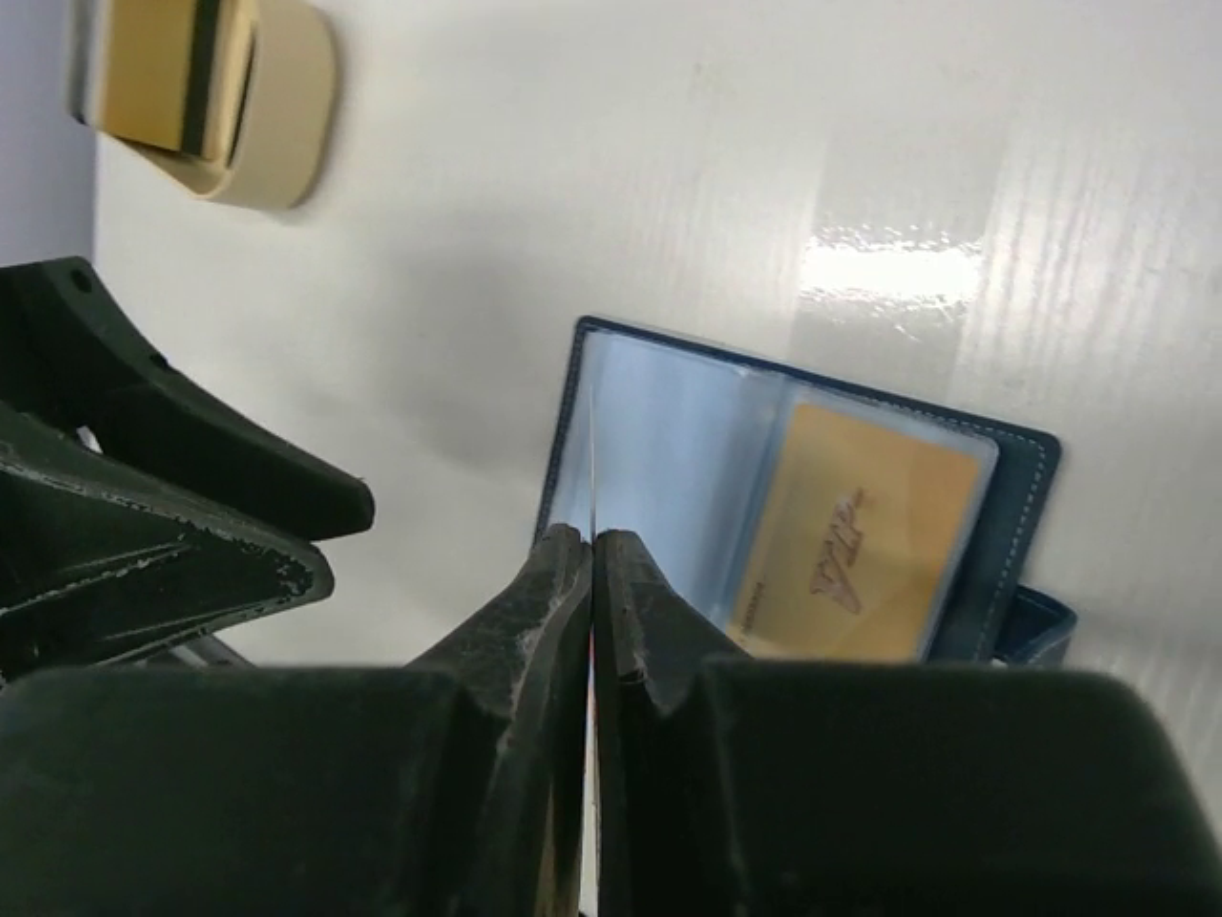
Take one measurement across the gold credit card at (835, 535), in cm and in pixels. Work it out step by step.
Real span ≈ 5.5 cm
Edge pixels: (763, 514), (953, 571)
Apparent span = √((953 − 763)² + (571 − 514)²) = 198 px
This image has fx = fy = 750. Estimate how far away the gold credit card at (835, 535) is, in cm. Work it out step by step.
Depth = focal length × real span ÷ apparent span = 750 × 5.5 ÷ 198 = 20.8 cm
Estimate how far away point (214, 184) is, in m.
0.373
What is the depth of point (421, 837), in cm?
3.1
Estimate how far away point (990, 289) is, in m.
0.195
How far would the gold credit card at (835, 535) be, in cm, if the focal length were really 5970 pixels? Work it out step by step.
Depth = focal length × real span ÷ apparent span = 5970 × 5.5 ÷ 198 = 165.8 cm
